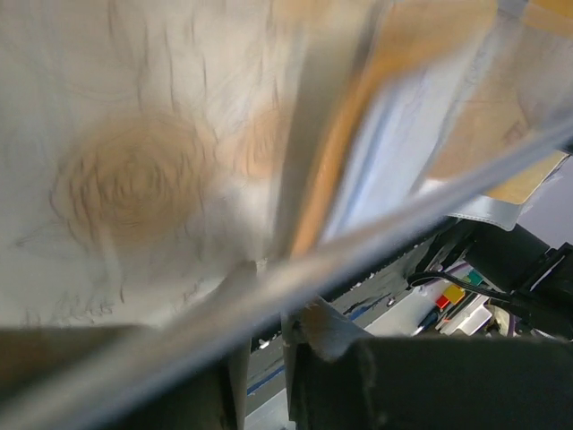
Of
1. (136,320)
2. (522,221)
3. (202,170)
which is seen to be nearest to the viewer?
(202,170)

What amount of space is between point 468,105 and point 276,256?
0.330 ft

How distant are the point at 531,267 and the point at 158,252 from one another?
37.6cm

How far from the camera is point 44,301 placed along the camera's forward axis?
0.09 m

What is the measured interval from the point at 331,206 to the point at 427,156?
53 millimetres

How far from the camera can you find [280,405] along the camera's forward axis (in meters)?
0.37

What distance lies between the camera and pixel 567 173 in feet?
2.05

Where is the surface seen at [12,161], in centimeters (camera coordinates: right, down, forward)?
(-5.0, -1.0, 6.7)

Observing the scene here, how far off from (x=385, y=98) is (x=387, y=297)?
268mm

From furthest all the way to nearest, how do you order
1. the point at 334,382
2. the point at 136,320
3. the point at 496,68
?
the point at 496,68, the point at 136,320, the point at 334,382

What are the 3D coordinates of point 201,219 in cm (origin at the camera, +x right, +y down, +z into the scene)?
(-2.5, 0.1, 11.4)

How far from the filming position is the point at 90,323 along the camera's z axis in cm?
11.1

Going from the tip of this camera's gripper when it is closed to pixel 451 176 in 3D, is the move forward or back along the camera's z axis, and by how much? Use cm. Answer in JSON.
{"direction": "forward", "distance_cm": 3.9}

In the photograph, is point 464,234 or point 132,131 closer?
point 132,131

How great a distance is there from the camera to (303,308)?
96 mm

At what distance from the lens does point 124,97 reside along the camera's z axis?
0.07 m

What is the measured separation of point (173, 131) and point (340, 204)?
85 mm

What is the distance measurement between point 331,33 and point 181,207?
6.0cm

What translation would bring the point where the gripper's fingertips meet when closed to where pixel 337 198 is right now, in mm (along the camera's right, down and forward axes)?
(28, -27, 2)

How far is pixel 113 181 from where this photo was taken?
0.08 metres

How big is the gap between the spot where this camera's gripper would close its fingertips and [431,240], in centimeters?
22.8

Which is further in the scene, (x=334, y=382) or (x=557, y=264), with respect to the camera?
(x=557, y=264)

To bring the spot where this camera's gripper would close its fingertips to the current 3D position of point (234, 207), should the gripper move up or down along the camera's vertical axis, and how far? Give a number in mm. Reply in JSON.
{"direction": "up", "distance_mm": 23}

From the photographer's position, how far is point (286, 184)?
13.1 centimetres

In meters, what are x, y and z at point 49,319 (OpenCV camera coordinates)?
(-0.063, 0.028, 0.099)

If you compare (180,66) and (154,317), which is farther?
(154,317)

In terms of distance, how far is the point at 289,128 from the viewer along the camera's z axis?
0.372 feet
